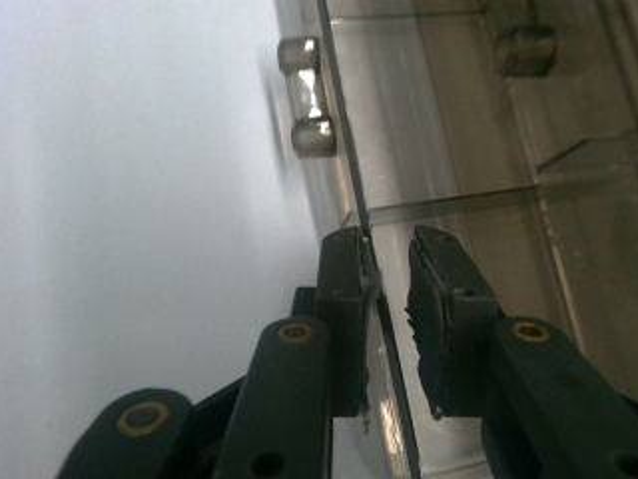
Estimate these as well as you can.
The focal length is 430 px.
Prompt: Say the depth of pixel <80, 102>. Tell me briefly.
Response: About 13.6 centimetres.

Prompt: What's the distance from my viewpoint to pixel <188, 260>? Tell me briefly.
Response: About 13.1 centimetres.

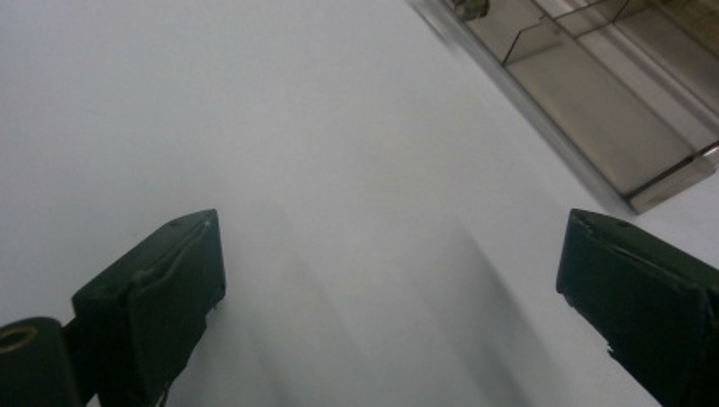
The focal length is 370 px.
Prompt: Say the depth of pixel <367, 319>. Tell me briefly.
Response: About 11.6 centimetres.

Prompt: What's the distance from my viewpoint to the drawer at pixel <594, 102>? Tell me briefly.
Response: About 16.1 centimetres.

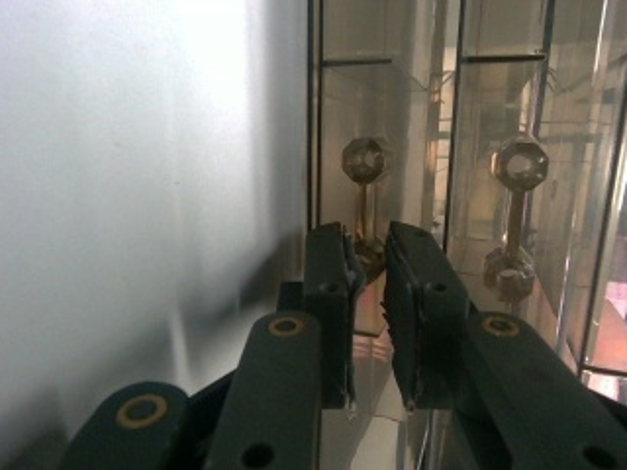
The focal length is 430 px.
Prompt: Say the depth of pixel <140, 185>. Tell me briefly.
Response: About 6.4 centimetres.

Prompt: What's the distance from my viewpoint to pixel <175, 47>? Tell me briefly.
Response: About 6.7 centimetres.

